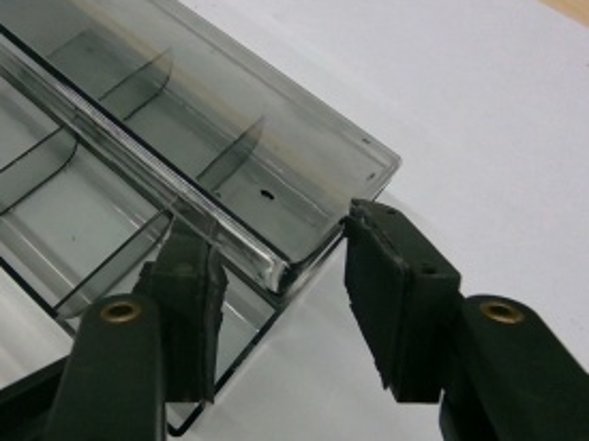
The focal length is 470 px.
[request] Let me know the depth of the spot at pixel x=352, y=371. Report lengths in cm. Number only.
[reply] 19.6
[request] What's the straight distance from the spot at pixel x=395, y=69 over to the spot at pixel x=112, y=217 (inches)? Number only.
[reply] 7.3
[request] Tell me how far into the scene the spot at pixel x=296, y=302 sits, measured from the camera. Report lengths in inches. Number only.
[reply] 8.0
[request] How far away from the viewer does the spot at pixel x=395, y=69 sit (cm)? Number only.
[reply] 28.1
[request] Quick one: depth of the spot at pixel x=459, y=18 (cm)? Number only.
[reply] 31.4
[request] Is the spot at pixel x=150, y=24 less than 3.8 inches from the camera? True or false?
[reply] False
